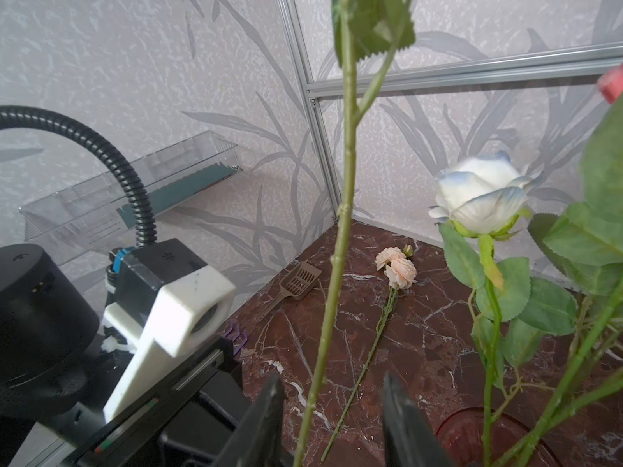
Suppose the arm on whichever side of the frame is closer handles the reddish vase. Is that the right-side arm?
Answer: Yes
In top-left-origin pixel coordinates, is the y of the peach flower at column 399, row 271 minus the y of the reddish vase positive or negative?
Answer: Negative
